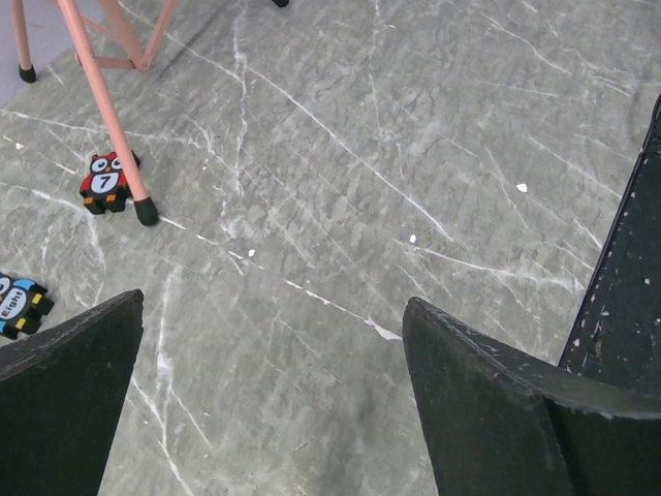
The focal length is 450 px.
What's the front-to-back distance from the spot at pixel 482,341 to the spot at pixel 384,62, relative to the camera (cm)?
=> The distance from the camera to the spot at pixel 384,62 exceeds that to the spot at pixel 482,341 by 39.8 cm.
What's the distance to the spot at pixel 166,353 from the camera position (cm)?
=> Seen from the camera, the spot at pixel 166,353 lies at a depth of 36.3 cm.
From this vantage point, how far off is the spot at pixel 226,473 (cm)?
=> The image puts the spot at pixel 226,473 at a depth of 31.3 cm.
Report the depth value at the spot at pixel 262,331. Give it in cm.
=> From where the picture was taken, the spot at pixel 262,331 is about 36.4 cm away.
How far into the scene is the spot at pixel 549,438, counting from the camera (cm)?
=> The spot at pixel 549,438 sits 6.9 cm from the camera.
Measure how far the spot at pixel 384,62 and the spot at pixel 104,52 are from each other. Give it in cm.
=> A straight line from the spot at pixel 384,62 to the spot at pixel 104,52 would be 38.7 cm long.
